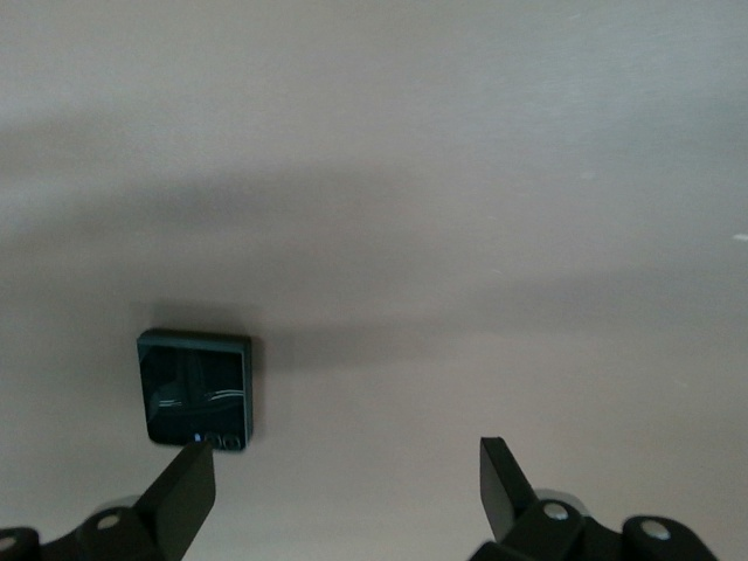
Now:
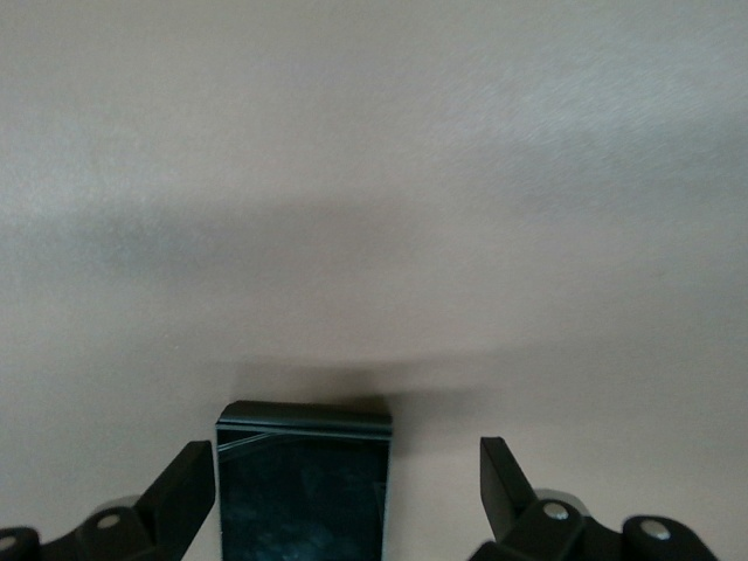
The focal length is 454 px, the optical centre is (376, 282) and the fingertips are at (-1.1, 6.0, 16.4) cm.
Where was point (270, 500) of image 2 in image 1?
[173, 388]
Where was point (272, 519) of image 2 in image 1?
[177, 402]
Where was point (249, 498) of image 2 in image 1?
[159, 387]
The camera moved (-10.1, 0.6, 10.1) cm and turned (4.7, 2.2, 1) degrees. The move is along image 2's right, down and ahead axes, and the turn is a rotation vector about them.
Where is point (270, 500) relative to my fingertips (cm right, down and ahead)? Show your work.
In image 1: (173, 388)
Lens distortion: small
With the camera's turn undone = (173, 388) rotated by (-4.7, -2.2, -1) degrees = (149, 434)
Parallax in x = 149 − 270 = -121 px
Pixels from centre = 149 − 376 = -227 px
Depth = (focal length × move right − pixels from centre × move ahead) / parallax = (454 × (-10.1) − (-227) × 10.1) / (-121) = (-4585.4 − (-2292.7)) / (-121) = -2292.7 / (-121) = 18.9 cm
Right of the camera = (x − centre x) × depth / focal length = (270 − 376) × 18.9 / 454 = -4.4 cm
Down from the camera = (y − centre y) × depth / focal length = (500 − 282) × 18.9 / 454 = 9.1 cm
Offset = (right, down, depth) − fingertips = (-4.4, 9.1, 18.9) − (-1.1, 6.0, 16.4) = (-3.3, 3.1, 2.5) cm
Would the fingertips close on that exact spot? no
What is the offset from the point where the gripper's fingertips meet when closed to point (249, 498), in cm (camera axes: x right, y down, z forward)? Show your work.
In image 1: (159, 387)
Lens distortion: small
With the camera's turn undone = (159, 387) rotated by (-4.7, -2.2, -1) degrees = (134, 434)
Parallax in x = 134 − 249 = -115 px
Pixels from centre = 134 − 376 = -242 px
Depth = (focal length × move right − pixels from centre × move ahead) / parallax = (454 × (-10.1) − (-242) × 10.1) / (-115) = (-4585.4 − (-2444.2)) / (-115) = -2141.2 / (-115) = 18.6 cm
Right of the camera = (x − centre x) × depth / focal length = (249 − 376) × 18.6 / 454 = -5.2 cm
Down from the camera = (y − centre y) × depth / focal length = (498 − 282) × 18.6 / 454 = 8.8 cm
Offset = (right, down, depth) − fingertips = (-5.2, 8.8, 18.6) − (-1.1, 6.0, 16.4) = (-4.1, 2.8, 2.2) cm
Would the fingertips close on that exact spot? no
